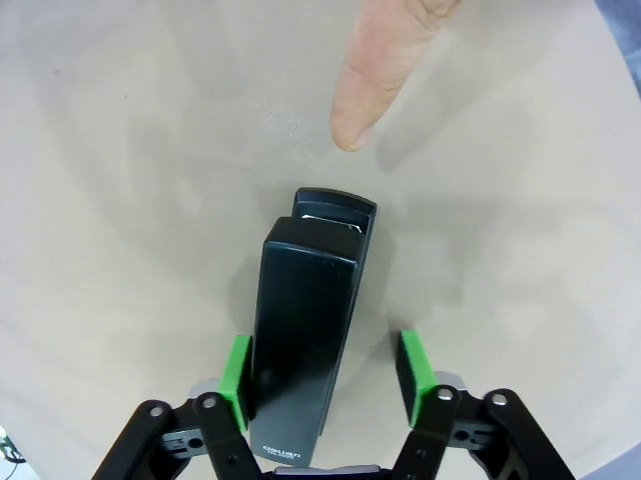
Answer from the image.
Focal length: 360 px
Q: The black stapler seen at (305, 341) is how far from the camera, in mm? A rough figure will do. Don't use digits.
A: One hundred three millimetres
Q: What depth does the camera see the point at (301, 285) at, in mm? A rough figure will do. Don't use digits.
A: One hundred one millimetres
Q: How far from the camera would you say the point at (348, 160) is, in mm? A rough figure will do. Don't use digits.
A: One hundred forty-two millimetres
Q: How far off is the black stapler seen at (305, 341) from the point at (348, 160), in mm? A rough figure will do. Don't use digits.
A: Seventy-five millimetres
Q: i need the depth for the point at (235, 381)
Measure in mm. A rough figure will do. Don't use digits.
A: One hundred nine millimetres
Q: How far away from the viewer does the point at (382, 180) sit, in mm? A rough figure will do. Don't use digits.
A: One hundred forty-two millimetres
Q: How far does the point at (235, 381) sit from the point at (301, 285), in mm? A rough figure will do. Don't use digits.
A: Forty millimetres
